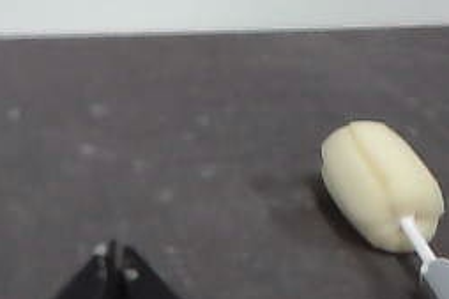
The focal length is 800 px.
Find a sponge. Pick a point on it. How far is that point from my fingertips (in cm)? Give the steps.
Where the fingertips would meet: at (115, 274), depth: about 13.3 cm
Sponge: at (375, 177), depth: about 42.6 cm
Ahead = object depth - fingertip depth = 42.6 - 13.3 = 29.3 cm
Right of the fingertips: about 13.8 cm
Down from the fingertips: about 0.8 cm
Straight-line distance = sqrt(ahead^2 + right^2 + down^2) = sqrt(29.3^2 + 13.8^2 + 0.8^2) = 32.4 cm
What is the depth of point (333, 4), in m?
0.811
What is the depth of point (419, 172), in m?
0.425
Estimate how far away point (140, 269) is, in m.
0.120
